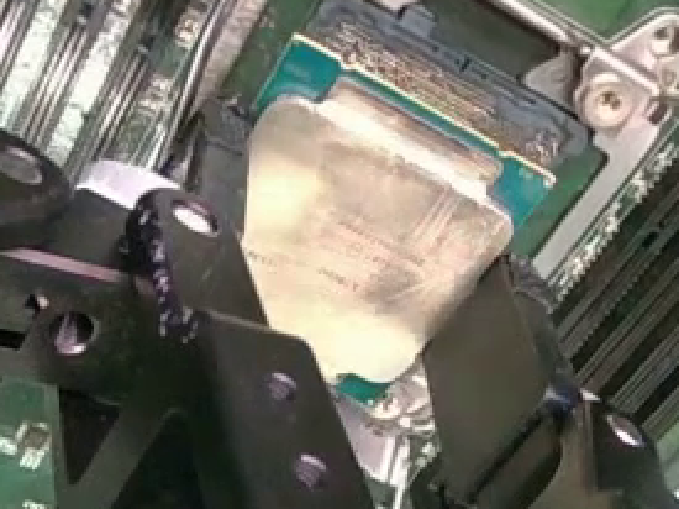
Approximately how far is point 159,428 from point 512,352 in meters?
0.063

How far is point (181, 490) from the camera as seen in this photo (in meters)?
0.081

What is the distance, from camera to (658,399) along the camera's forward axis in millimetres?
202

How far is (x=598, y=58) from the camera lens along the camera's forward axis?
16.0cm

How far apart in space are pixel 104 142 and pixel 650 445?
0.319ft

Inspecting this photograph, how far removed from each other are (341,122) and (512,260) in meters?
0.036

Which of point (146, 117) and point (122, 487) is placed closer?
point (122, 487)

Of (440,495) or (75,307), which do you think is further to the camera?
(440,495)

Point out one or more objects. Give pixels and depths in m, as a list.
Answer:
- cpu [359, 226]: 0.147 m

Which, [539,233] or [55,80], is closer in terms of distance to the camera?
[55,80]

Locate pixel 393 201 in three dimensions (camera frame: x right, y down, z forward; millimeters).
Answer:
(8, -8, 145)

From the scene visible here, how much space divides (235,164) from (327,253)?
0.024 meters

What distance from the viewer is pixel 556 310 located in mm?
189

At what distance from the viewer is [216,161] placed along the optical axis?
0.435ft

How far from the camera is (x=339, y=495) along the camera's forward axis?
7.8 cm

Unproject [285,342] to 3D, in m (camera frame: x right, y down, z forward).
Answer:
(-0.005, 0.008, 0.094)

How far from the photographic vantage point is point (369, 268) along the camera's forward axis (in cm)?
15.1

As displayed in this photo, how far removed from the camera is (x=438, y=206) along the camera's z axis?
146 mm
